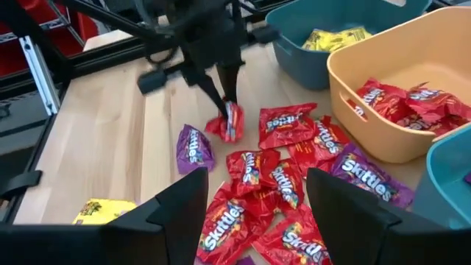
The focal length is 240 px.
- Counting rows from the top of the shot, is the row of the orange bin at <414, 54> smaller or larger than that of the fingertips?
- Smaller.
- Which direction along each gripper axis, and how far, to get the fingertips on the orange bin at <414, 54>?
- Right by 0.237 m / up by 0.043 m / forward by 0.255 m.
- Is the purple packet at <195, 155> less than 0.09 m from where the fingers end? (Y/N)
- N.
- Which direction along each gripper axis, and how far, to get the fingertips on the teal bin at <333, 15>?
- Right by 0.159 m / up by 0.104 m / forward by 0.378 m.
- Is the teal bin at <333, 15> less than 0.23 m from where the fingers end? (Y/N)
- N.
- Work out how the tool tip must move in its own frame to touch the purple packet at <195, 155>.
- Left by 0.066 m / down by 0.083 m / forward by 0.193 m.
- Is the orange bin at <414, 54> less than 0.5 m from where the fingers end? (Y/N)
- Y.
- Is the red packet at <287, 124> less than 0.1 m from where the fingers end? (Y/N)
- N.
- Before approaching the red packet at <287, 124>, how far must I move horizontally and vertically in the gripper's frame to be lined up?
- Right by 0.055 m / down by 0.043 m.
